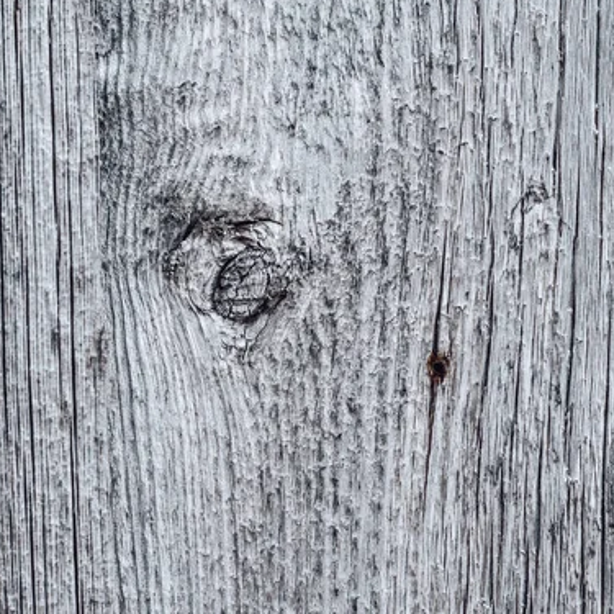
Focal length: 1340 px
At what distance from the camera does the wood knot at (248, 285) appear? Roughly is fine.
Answer:
Approx. 31 centimeters.
At what distance from the camera does the vertical crack in wood at (433, 356) appear? Roughly is fine.
Answer:
Approx. 32 centimeters.
At what distance from the camera does the spot at pixel (264, 477) appear? Roughly is fine.
Answer:
Approx. 32 centimeters.
At what distance from the camera does the spot at pixel (300, 357) appear? Roughly is fine.
Answer:
Approx. 32 centimeters.
At what distance from the camera does the spot at pixel (424, 261) appear? Roughly is fine.
Answer:
Approx. 32 centimeters.
At what distance from the camera does the spot at pixel (570, 452) appear? Roughly is fine.
Answer:
Approx. 33 centimeters.
